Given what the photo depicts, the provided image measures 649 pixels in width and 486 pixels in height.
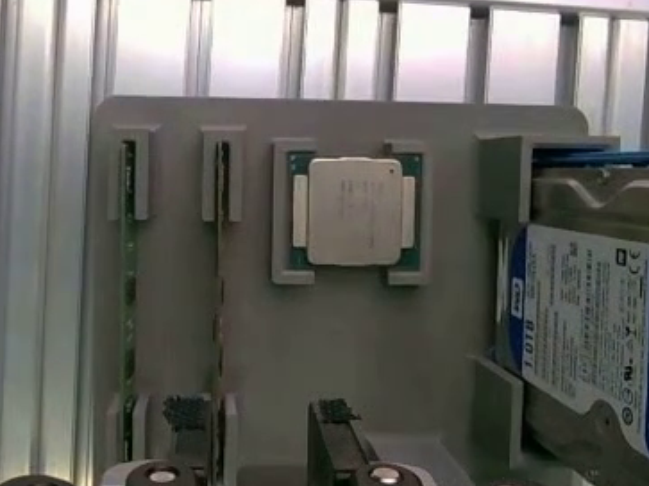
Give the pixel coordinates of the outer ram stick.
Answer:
(129, 299)

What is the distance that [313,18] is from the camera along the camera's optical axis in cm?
29.5

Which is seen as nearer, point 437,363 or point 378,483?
point 378,483

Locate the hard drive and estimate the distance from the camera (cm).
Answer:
(608, 336), 22.7 cm

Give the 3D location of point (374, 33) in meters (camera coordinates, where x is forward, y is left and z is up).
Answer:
(0.300, -0.021, 0.090)

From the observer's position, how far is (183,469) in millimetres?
107

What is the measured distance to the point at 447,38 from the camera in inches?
11.99

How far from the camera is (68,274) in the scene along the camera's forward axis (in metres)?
0.288

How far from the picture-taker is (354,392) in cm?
30.4

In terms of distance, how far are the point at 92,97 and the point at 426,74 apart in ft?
0.466

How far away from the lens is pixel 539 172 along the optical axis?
27.0 cm

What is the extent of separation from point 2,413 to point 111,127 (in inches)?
5.13

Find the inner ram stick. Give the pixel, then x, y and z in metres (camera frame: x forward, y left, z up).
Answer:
(222,299), at (0.285, 0.042, -0.023)

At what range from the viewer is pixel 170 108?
281 mm

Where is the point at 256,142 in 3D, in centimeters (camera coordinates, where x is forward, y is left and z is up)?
(28.7, 2.8, 4.2)

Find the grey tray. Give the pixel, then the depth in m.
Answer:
(174,279), 0.286 m

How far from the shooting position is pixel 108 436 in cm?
27.7

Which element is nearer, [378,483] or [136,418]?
[378,483]

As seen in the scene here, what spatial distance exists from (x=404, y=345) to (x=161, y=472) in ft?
0.682

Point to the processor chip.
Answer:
[353, 209]

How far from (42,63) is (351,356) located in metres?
0.179
